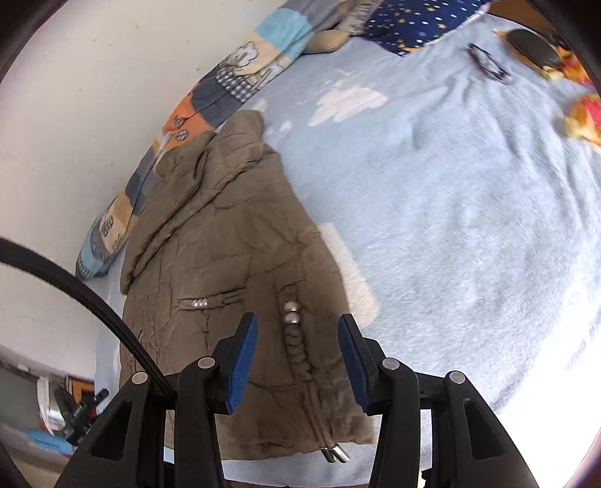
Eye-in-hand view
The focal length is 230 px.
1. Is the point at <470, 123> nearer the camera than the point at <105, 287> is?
yes
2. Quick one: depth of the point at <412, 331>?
That's 137mm.
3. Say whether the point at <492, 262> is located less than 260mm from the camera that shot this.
yes
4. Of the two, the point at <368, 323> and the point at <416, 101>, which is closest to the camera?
The point at <368, 323> is nearer the lens.
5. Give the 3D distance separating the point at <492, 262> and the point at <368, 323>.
The distance is about 103mm.
